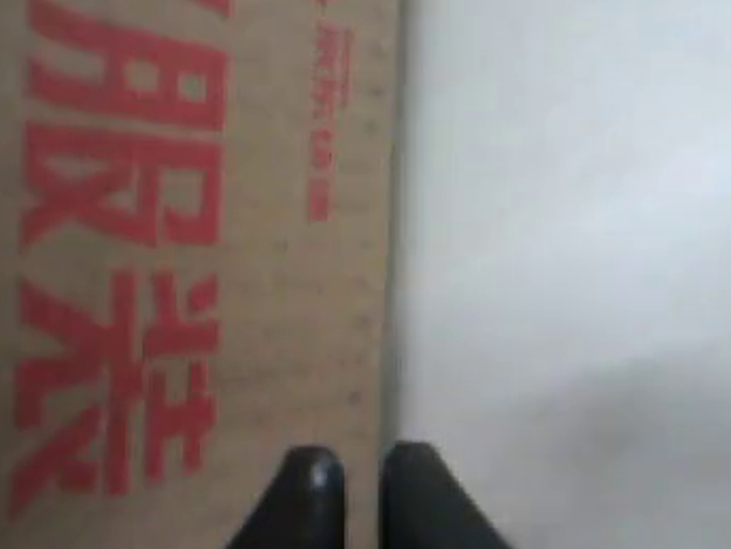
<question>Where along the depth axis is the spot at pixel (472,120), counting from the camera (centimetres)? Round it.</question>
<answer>20 cm</answer>
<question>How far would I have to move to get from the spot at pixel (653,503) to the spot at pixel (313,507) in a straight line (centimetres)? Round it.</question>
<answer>11 cm</answer>
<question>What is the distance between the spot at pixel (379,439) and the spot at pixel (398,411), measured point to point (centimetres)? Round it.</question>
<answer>1 cm</answer>
